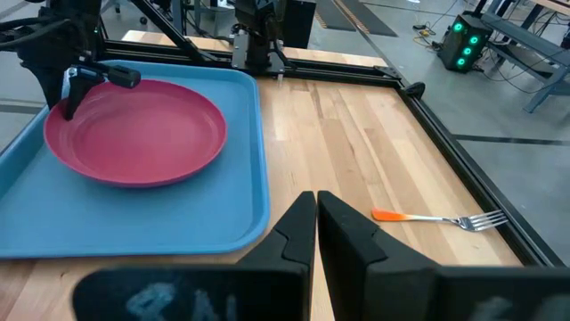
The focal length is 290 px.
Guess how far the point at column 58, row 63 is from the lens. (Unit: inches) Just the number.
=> 14.6
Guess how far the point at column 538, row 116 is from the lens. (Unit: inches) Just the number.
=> 104.4
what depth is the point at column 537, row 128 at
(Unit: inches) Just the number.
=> 97.7
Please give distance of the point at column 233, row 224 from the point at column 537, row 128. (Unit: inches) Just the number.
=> 122.4
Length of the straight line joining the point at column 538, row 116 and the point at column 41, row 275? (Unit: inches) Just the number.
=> 139.9
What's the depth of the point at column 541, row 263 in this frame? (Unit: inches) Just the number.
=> 15.4
